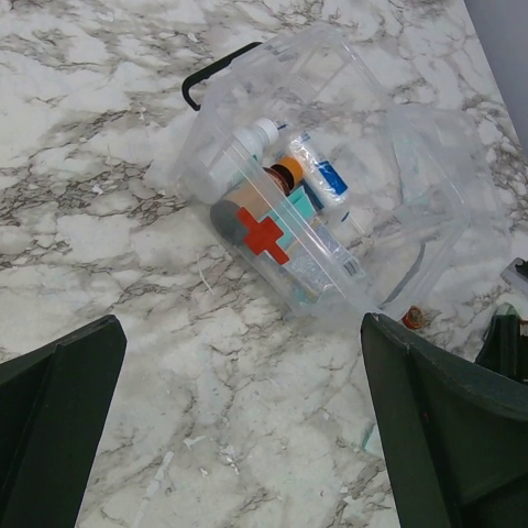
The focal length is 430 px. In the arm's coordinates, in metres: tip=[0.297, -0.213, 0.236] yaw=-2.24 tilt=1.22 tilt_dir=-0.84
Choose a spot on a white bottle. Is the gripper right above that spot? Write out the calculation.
White bottle: at (256, 136)
Where the gripper would land: (133, 372)
Error right in the image ≈ 0.086 m
Error up in the image ≈ 0.211 m
Image right, in the arm's axes = (cos(yaw), sin(yaw)) = (cos(-2.24), sin(-2.24)) = (-0.620, -0.784)
Image up, in the arm's axes = (-sin(yaw), cos(yaw)) = (0.784, -0.620)
Move = error right × image right + error up × image up = 0.086 × (-0.620, -0.784) + 0.211 × (0.784, -0.620) = (0.112, -0.198) m
New position = tip + move = (0.297, -0.213) + (0.112, -0.198) = (0.409, -0.411) m
Length of the move = √(0.112² + (-0.198)²) = 0.227 m
Lined up (within 0.02 m)? 0.227 ≥ 0.02, so no
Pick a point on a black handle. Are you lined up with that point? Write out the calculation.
Black handle: at (200, 76)
Where the gripper would land: (133, 372)
Error right in the image ≈ 0.020 m
Error up in the image ≈ 0.223 m
Image right, in the arm's axes = (cos(yaw), sin(yaw)) = (cos(-2.24), sin(-2.24)) = (-0.620, -0.784)
Image up, in the arm's axes = (-sin(yaw), cos(yaw)) = (0.784, -0.620)
Move = error right × image right + error up × image up = 0.020 × (-0.620, -0.784) + 0.223 × (0.784, -0.620) = (0.162, -0.154) m
New position = tip + move = (0.297, -0.213) + (0.162, -0.154) = (0.459, -0.367) m
Length of the move = √(0.162² + (-0.154)²) = 0.224 m
Lined up (within 0.02 m)? 0.224 ≥ 0.02, so no
